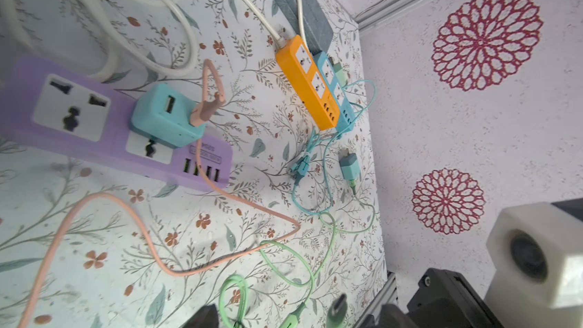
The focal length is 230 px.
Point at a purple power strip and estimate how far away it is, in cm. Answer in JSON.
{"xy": [63, 113], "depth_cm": 15.1}
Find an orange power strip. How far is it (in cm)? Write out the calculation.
Position in the image: (298, 66)
Opposite edges: (286, 44), (332, 127)
Apparent size = √((332 − 286)² + (127 − 44)²) = 95 px
Actual size ≈ 15.1 cm
Depth = focal length × actual size ÷ apparent size = 230 × 15.1 ÷ 95 = 36.6 cm
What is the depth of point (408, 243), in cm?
69.8
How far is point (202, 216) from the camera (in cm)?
25.1
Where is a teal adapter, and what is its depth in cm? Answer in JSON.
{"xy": [162, 112], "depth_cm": 16.4}
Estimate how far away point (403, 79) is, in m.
0.671
